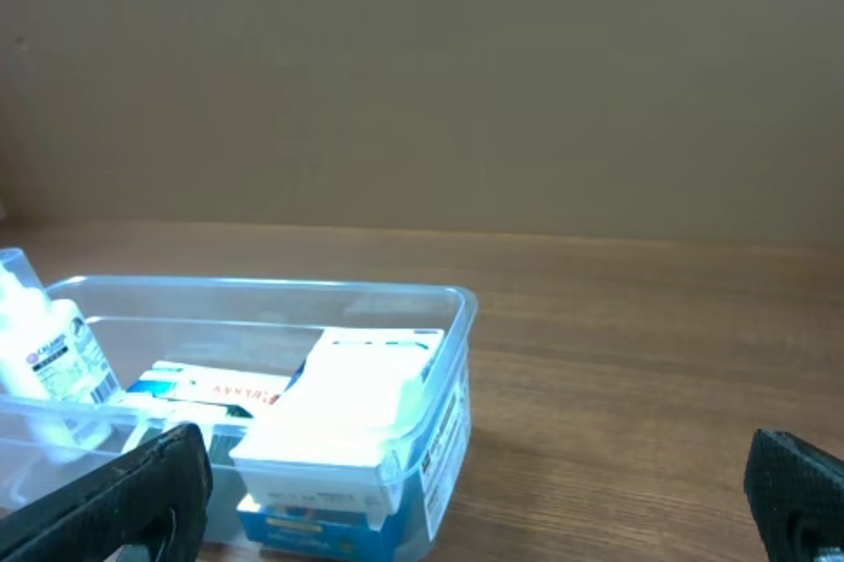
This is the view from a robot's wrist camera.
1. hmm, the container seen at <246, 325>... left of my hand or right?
left
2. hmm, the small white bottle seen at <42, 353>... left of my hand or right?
left
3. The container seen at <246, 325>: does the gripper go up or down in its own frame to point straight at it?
down
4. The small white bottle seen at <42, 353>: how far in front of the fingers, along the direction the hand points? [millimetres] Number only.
206
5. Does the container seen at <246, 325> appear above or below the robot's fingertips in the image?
above
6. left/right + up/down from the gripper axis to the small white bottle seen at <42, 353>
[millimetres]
left: 274 and down: 126
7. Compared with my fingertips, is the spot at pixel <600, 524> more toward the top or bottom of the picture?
bottom
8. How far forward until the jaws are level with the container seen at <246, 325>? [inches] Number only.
10.5
